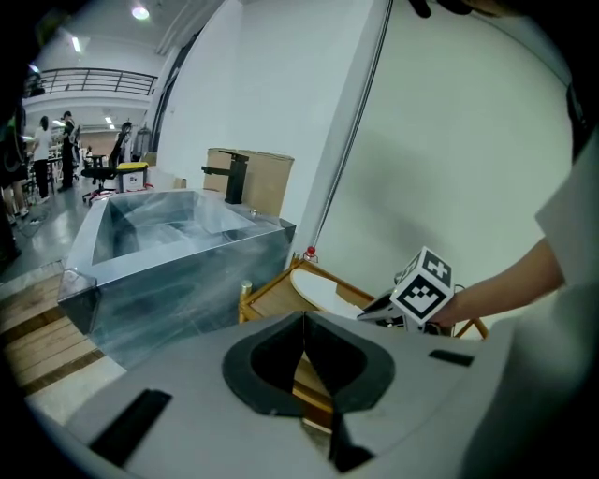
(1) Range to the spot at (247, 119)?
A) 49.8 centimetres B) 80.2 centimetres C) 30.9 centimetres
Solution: A
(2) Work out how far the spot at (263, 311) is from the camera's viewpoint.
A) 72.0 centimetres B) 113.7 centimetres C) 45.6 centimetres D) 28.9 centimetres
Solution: D
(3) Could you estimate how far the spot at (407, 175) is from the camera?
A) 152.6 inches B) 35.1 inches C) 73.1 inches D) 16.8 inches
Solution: D
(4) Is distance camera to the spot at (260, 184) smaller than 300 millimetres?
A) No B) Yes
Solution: A
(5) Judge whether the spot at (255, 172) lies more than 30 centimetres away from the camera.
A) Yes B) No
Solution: A
